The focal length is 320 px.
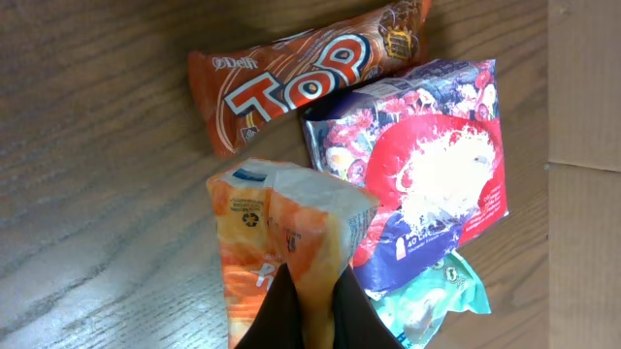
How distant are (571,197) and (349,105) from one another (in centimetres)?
32.5

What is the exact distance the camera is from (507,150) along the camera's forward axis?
0.306 metres

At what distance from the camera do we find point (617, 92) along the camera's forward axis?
0.278m

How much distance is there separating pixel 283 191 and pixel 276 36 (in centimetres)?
13.0

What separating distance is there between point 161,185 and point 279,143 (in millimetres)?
72

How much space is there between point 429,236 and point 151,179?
16.4cm

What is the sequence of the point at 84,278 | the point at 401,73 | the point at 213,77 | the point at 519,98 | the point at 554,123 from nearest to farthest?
the point at 213,77 < the point at 84,278 < the point at 401,73 < the point at 519,98 < the point at 554,123

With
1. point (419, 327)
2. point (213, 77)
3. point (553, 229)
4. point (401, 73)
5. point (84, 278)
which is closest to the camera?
point (213, 77)

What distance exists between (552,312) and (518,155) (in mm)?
244

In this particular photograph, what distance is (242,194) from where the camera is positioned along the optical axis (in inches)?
3.78

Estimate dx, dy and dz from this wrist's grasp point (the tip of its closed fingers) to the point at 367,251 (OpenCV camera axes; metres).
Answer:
(0.034, 0.010, 0.086)

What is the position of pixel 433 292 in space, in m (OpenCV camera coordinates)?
(0.096, 0.091, 0.240)

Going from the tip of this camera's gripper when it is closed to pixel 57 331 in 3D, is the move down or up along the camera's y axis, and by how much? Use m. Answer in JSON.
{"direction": "down", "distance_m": 0.047}

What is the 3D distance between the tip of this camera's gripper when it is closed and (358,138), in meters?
0.085

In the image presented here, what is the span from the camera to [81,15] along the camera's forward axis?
0.469ft

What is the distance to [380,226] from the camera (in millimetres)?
175

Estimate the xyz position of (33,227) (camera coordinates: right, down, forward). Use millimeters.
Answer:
(-131, 26, 149)

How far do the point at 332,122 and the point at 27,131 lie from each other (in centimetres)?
14.0

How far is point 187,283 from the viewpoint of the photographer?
188 millimetres

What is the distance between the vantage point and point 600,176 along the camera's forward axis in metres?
0.311

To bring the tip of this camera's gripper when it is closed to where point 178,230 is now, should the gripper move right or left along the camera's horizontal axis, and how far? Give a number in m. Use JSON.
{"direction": "left", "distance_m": 0.074}

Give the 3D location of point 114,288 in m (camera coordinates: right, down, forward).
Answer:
(-0.105, 0.063, 0.170)

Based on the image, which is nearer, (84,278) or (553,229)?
(84,278)

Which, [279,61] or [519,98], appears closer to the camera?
[279,61]

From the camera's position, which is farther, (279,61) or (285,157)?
(285,157)

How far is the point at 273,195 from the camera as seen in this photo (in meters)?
0.089

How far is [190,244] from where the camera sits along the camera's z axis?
0.184 metres
